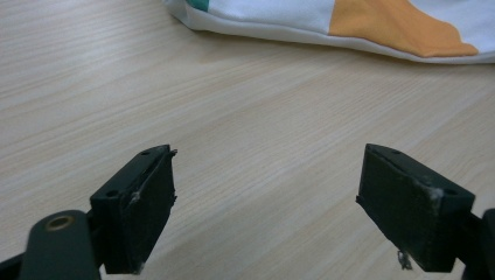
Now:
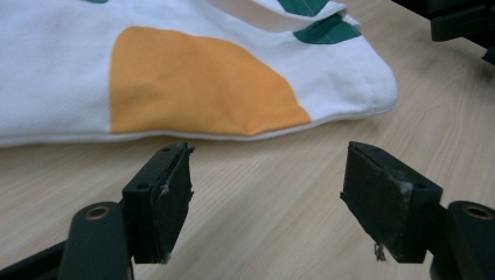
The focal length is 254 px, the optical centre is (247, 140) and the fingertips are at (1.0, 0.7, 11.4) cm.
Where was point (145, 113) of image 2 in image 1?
[354, 23]
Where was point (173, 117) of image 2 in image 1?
[373, 28]
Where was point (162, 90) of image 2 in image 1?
[367, 7]
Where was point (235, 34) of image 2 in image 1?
out of view
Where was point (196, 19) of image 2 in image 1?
out of view
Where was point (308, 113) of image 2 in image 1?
[475, 47]
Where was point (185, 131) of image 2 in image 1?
[377, 42]
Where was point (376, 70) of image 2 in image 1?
out of view
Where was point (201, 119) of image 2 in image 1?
[391, 34]
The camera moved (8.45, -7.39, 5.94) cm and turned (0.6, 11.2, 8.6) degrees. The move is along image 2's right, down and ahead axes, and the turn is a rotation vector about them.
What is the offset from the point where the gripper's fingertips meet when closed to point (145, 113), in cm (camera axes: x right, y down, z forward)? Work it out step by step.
Same point in image 1: (354, 23)
Lens distortion: small
Corrected for the turn = (354, 23) rotated by (-0.6, -11.2, -8.6) degrees = (282, 22)
Shift in x = 282 - 145 = 137 px
Pixels from centre = 282 - 247 = 35 px
Depth = (focal length * move right - pixels from centre * move ahead) / shift = (254 * 8.45 - 35 * 5.94) / 137 = (2146.3 - 207.9) / 137 = 1938.4 / 137 = 14.1 cm
Right of the camera = (x - centre x) * depth / focal length = (145 - 247) * 14.1 / 254 = -5.7 cm
Down from the camera = (y - centre y) * depth / focal length = (113 - 140) * 14.1 / 254 = -1.5 cm
Offset = (right, down, depth) - fingertips = (-5.7, -1.5, 14.1) - (1.0, 0.7, 11.4) = (-6.7, -2.2, 2.7) cm
If I closed now, would that point be between the fingertips? no
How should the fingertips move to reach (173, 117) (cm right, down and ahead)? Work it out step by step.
Same point in image 1: (373, 28)
Lens distortion: small
Corrected for the turn = (373, 28) rotated by (-0.6, -11.2, -8.6) degrees = (300, 26)
Shift in x = 300 - 173 = 127 px
Pixels from centre = 300 - 247 = 53 px
Depth = (focal length * move right - pixels from centre * move ahead) / shift = (254 * 8.45 - 53 * 5.94) / 127 = (2146.3 - 314.82) / 127 = 1831.48 / 127 = 14.4 cm
Right of the camera = (x - centre x) * depth / focal length = (173 - 247) * 14.4 / 254 = -4.2 cm
Down from the camera = (y - centre y) * depth / focal length = (117 - 140) * 14.4 / 254 = -1.3 cm
Offset = (right, down, depth) - fingertips = (-4.2, -1.3, 14.4) - (1.0, 0.7, 11.4) = (-5.2, -2.0, 3.0) cm
If I closed now, would that point be between the fingertips? no
